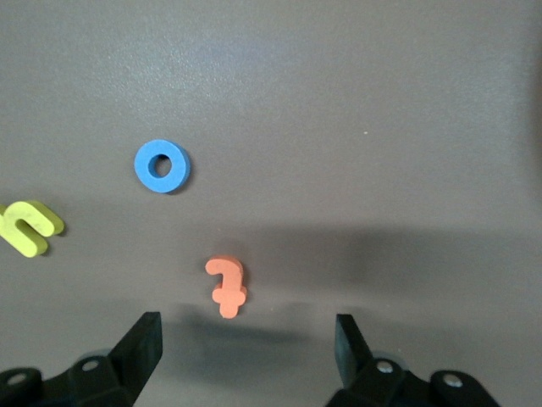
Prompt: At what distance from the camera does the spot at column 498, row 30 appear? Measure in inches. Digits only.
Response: 5.9

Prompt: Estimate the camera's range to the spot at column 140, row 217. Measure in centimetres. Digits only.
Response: 16.7

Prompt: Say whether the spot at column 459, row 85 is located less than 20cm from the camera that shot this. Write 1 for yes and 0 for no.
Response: 1

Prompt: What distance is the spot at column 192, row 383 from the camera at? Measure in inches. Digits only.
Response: 7.0

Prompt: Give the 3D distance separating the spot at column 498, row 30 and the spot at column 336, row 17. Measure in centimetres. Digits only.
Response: 7.5

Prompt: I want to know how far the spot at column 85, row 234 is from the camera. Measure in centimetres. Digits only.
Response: 16.9

